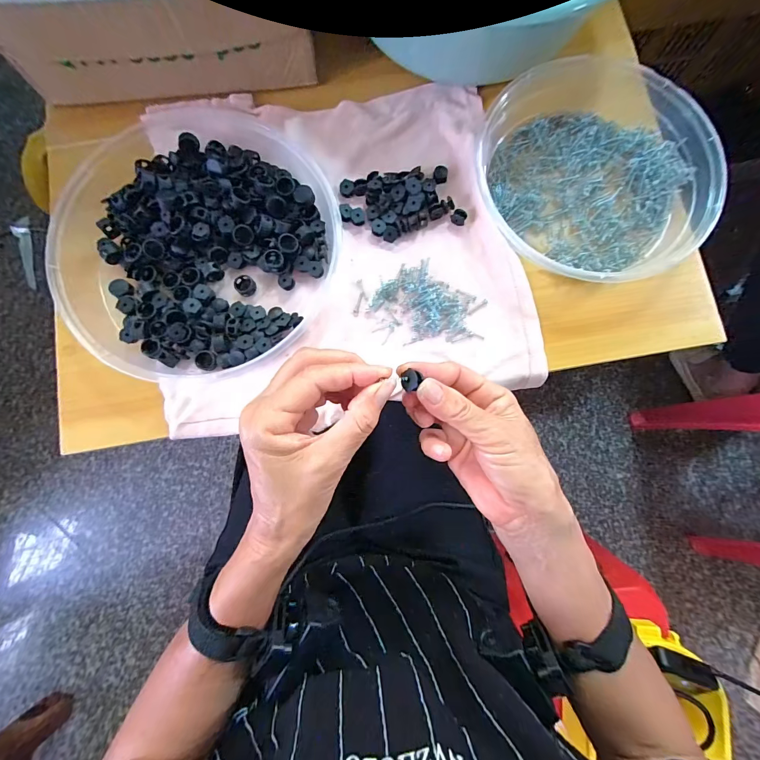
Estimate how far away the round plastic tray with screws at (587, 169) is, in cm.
31.7
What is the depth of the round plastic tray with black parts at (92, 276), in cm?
30.4
